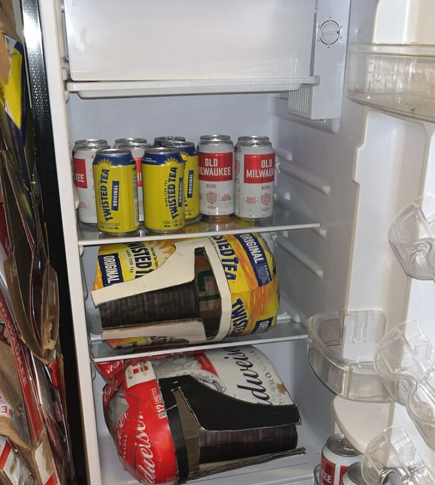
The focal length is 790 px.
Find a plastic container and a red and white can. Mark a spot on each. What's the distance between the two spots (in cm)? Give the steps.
Plastic container: at (348, 353), depth ≈ 98.5 cm
Red and white can: at (86, 179), depth ≈ 112.1 cm
Gap across the image ≈ 42.0 cm
Depth gap = 112.1 − 98.5 = 13.6 cm
Total distance = √(gap across the image² + depth gap²) = √(42.0² + 13.6²) = 44.1 cm
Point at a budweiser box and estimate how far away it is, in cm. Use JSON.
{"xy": [197, 413], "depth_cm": 115.6}
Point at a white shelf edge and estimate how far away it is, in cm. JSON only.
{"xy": [185, 87], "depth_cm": 103.1}
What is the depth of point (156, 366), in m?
1.24
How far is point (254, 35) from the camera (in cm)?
103.5
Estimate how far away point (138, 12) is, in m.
1.00
